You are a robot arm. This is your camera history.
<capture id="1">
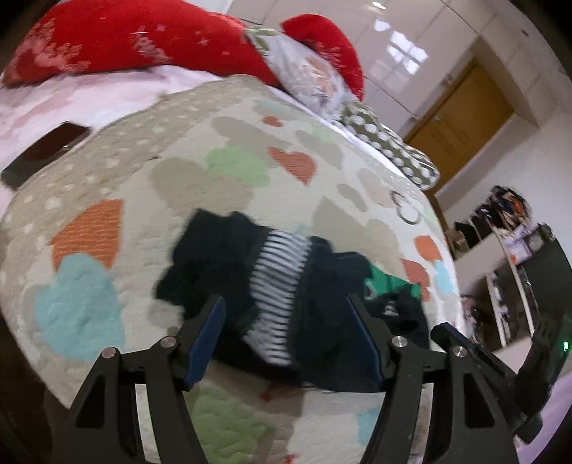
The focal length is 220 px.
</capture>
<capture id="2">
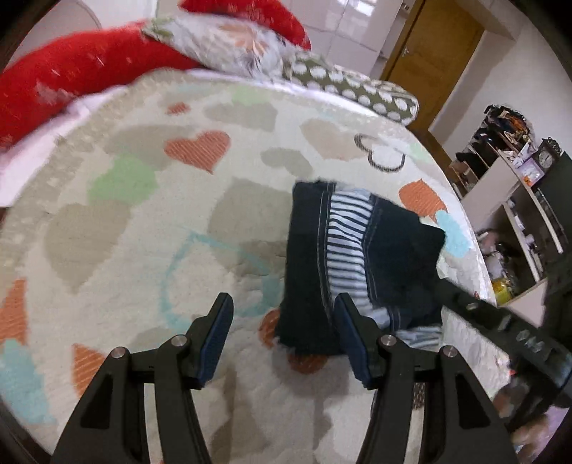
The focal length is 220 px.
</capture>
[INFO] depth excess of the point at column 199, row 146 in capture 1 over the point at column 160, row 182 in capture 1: 62 millimetres
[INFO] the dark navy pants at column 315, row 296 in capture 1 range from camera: 185 millimetres
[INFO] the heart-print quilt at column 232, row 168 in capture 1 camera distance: 276 millimetres
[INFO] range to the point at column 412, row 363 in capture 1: 58 millimetres
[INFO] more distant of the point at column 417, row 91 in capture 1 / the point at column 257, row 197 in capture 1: the point at column 417, row 91 in capture 1
